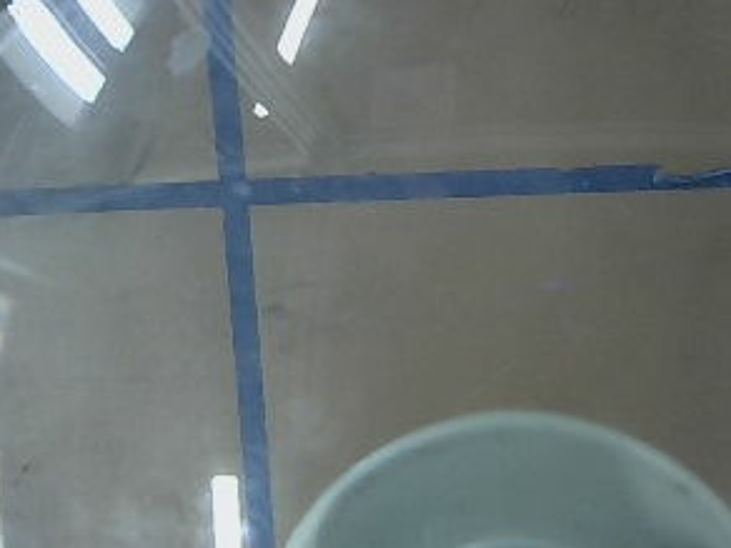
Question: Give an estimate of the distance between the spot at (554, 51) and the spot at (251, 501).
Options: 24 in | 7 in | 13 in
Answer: 7 in

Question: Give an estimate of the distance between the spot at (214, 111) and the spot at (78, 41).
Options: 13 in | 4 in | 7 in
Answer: 7 in

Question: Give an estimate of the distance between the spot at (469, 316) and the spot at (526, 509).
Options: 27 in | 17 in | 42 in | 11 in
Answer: 11 in

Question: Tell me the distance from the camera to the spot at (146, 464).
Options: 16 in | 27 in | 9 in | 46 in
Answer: 16 in

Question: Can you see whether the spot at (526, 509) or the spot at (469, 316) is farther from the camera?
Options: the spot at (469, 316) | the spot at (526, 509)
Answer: the spot at (469, 316)

